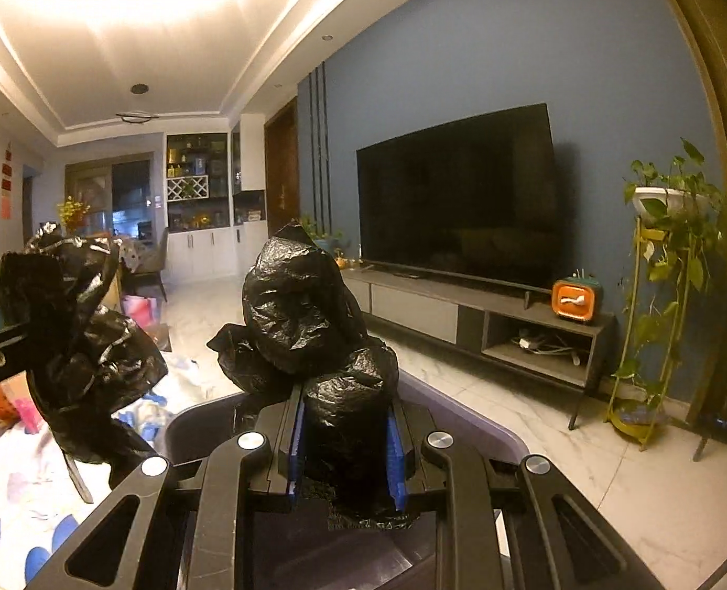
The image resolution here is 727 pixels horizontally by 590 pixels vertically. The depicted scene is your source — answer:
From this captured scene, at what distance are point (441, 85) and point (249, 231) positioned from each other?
353.8 centimetres

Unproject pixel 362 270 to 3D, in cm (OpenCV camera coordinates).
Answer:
(-0.7, -17.6, 230.9)

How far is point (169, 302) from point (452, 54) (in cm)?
358.1

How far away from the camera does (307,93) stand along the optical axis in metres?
3.021

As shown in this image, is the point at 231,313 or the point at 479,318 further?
the point at 231,313

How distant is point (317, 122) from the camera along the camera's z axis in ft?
9.598

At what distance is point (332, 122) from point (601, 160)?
7.743 feet

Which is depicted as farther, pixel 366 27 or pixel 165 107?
pixel 165 107

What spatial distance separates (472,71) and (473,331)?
1.424 m

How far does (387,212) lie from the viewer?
206.3 centimetres

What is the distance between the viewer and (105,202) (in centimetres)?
361.5

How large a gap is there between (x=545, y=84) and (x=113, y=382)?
5.848 ft

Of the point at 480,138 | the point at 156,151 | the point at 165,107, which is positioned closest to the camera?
the point at 480,138

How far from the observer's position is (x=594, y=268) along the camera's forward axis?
1165 mm

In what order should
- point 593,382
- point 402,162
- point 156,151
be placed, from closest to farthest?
1. point 593,382
2. point 402,162
3. point 156,151

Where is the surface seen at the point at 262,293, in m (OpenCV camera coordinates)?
(-0.038, -0.001, 0.119)

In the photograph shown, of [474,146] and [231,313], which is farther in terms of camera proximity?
[231,313]

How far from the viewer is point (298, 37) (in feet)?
7.235

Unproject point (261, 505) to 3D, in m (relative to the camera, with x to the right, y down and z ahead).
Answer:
(-0.024, 0.051, 0.063)

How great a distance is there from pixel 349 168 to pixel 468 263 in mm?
1499

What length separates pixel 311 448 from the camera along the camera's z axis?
96 millimetres

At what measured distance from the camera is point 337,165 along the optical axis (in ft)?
9.055

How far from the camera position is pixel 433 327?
1.535 metres
